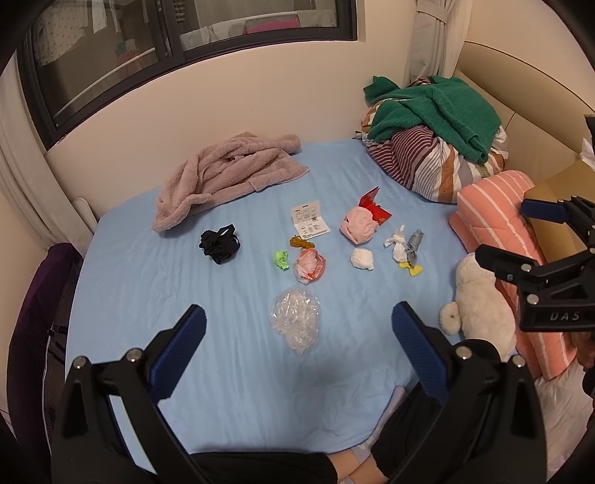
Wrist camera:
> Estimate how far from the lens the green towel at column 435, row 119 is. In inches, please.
22.8 in
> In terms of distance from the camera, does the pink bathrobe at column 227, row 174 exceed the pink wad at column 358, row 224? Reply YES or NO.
YES
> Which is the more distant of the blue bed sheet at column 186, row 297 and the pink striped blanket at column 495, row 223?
The blue bed sheet
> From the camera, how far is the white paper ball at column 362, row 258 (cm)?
55.3 cm
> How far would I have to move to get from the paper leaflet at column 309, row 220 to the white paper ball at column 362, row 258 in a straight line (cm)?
21.3 cm
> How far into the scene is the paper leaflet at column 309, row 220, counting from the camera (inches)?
27.0 in
